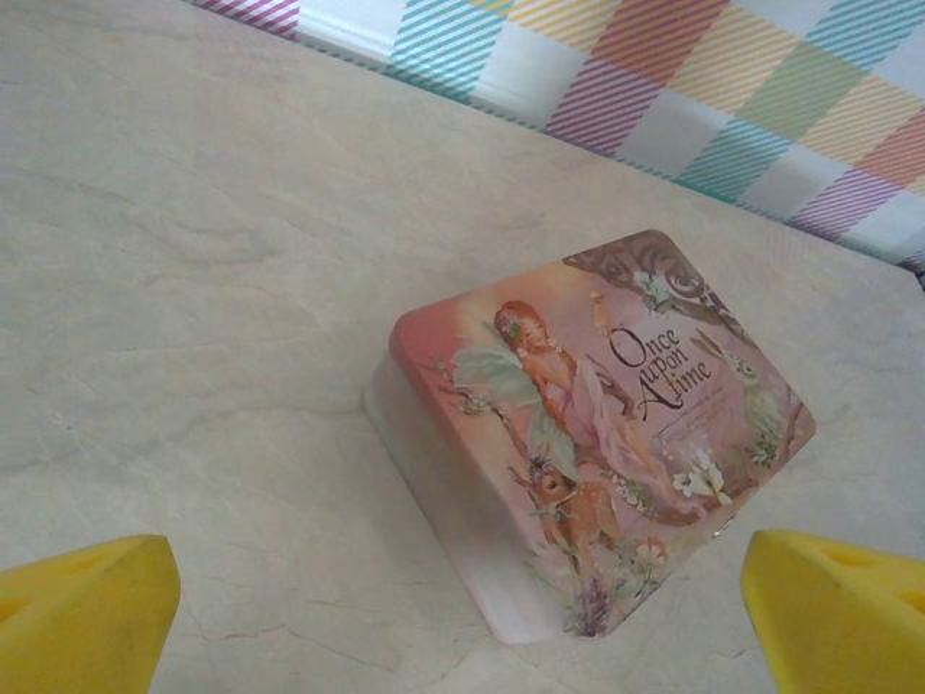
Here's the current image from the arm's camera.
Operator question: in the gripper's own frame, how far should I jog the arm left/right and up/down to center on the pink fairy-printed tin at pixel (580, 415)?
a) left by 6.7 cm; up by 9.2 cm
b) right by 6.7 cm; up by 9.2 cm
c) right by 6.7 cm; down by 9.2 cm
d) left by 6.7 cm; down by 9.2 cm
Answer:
c) right by 6.7 cm; down by 9.2 cm
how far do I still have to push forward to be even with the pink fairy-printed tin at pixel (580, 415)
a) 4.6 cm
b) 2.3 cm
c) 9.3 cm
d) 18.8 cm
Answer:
d) 18.8 cm
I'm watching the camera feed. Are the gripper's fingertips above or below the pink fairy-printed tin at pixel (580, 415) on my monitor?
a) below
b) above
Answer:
a) below
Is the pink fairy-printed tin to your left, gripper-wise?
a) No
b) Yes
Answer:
a) No
